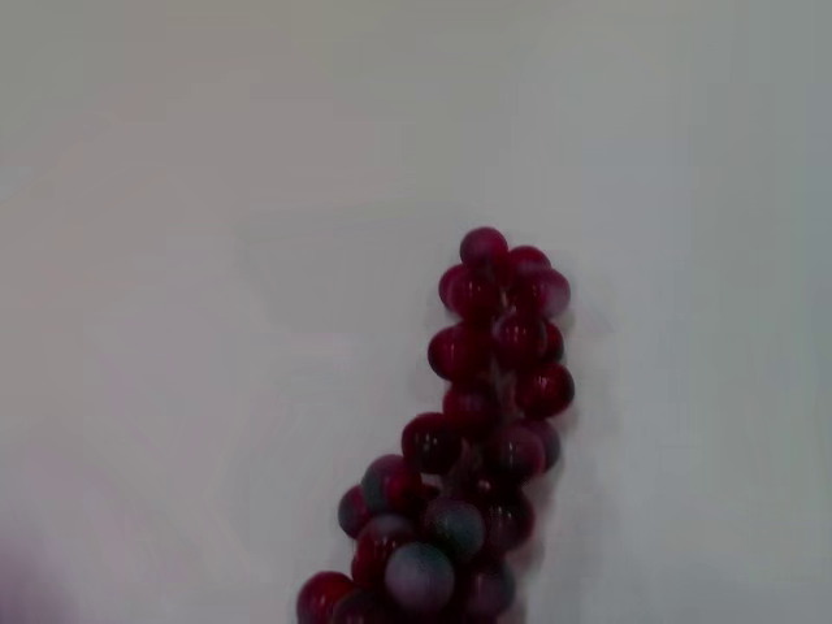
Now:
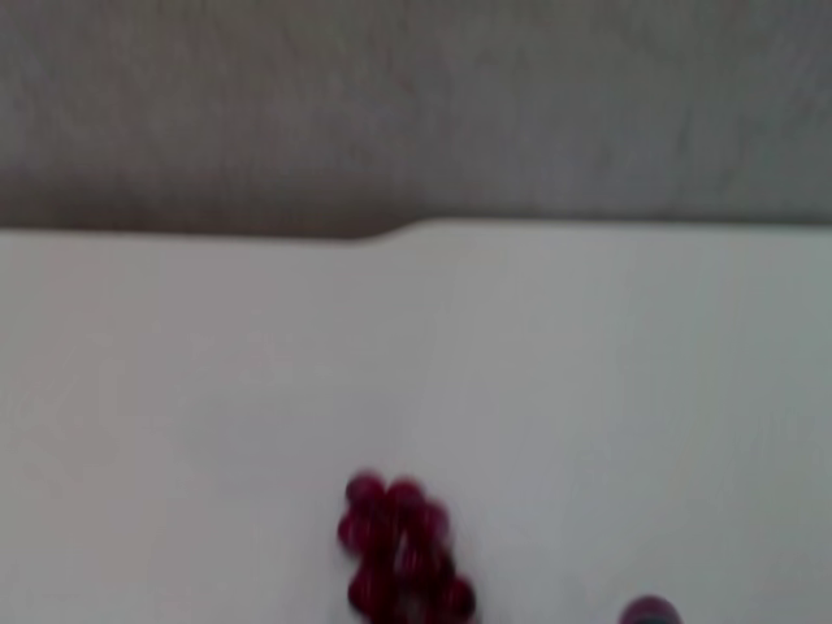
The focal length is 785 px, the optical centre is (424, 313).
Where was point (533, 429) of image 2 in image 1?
[618, 184]
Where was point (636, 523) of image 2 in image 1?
[744, 281]
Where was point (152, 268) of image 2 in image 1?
[164, 28]
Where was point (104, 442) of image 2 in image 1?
[129, 218]
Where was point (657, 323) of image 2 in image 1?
[768, 54]
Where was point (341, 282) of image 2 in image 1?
[382, 31]
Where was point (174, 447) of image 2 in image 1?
[207, 221]
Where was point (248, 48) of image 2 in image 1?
out of view
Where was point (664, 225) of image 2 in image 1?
out of view
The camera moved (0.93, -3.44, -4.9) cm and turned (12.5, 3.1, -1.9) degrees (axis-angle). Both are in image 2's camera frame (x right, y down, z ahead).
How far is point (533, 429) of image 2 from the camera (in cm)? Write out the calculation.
In image 1: (618, 184)
Lens distortion: small
Corrected for the turn = (618, 184) rotated by (-12.5, -3.1, 1.9) degrees = (573, 363)
Shift in y = 363 − 429 = -66 px
Pixels from centre = 363 − 313 = 50 px
Depth = (focal length × move down − pixels from centre × move ahead) / shift = (785 × (-3.44) − 50 × (-4.9)) / (-66) = (-2700.4 − (-245)) / (-66) = -2455.4 / (-66) = 37.2 cm
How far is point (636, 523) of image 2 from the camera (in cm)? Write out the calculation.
In image 1: (744, 281)
Lens distortion: small
Corrected for the turn = (744, 281) rotated by (-12.5, -3.1, 1.9) degrees = (698, 463)
Shift in x = 698 − 636 = 62 px
Pixels from centre = 698 − 424 = 274 px
Depth = (focal length × move right − pixels from centre × move ahead) / shift = (785 × 0.93 − 274 × (-4.9)) / 62 = (730.05 − (-1342.6)) / 62 = 2072.65 / 62 = 33.4 cm
